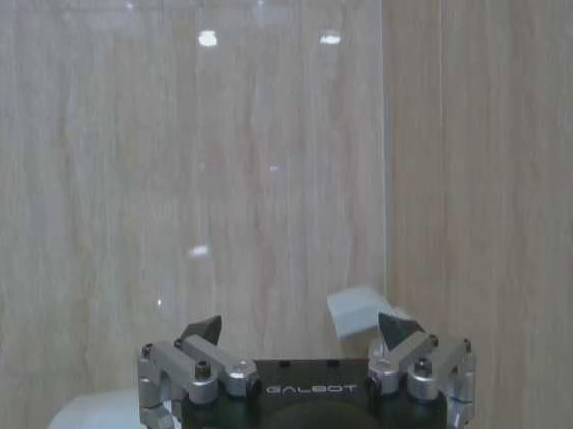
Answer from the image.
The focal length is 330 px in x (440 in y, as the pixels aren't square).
Between the white wall box at (359, 309) and point (333, 246), the lens is nearest to the white wall box at (359, 309).
The range from the camera to point (517, 130) is 327 millimetres.
Depth comparison of point (14, 172) and point (492, 110): the farther is point (14, 172).
The camera is separated from point (150, 333) by 714 millimetres.
Looking through the camera, point (21, 405) is about 691 millimetres away.
